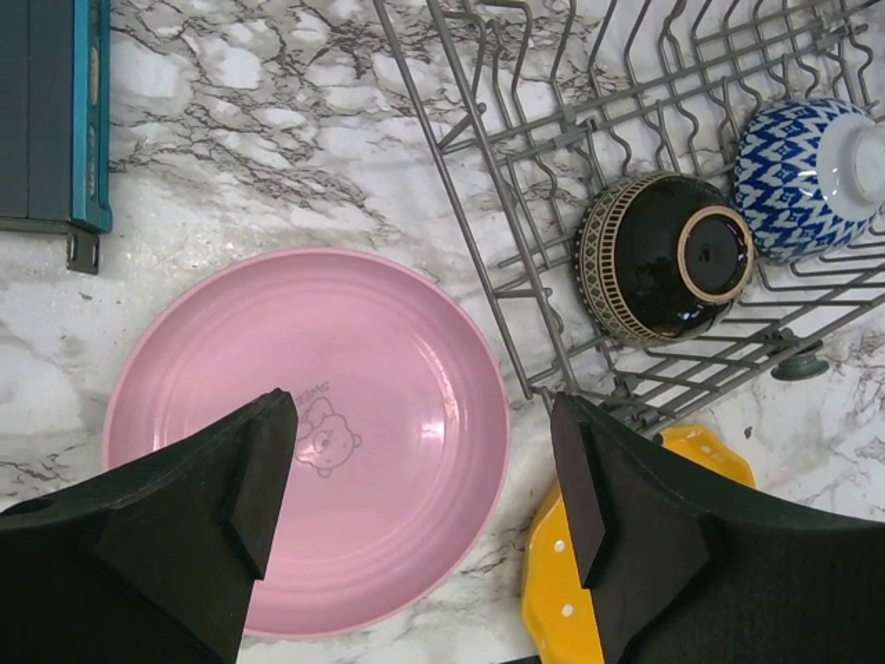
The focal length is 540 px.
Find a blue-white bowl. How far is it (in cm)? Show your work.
Location: (809, 172)
Edges: (810, 100), (810, 256)
Apparent span = 256 − 100 = 156 px
Physical span ≈ 10.3 cm
Distance = focal length × physical span / apparent span = 540 × 10.3 / 156 = 35.7 cm
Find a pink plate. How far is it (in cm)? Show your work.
Location: (392, 376)
Edges: (195, 286), (446, 576)
Apparent span = √((446 − 195)² + (576 − 286)²) = 384 px
Physical span ≈ 19.8 cm
Distance = focal length × physical span / apparent span = 540 × 19.8 / 384 = 27.8 cm
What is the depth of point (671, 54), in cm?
36.4
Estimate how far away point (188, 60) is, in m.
0.274
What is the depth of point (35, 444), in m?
0.263
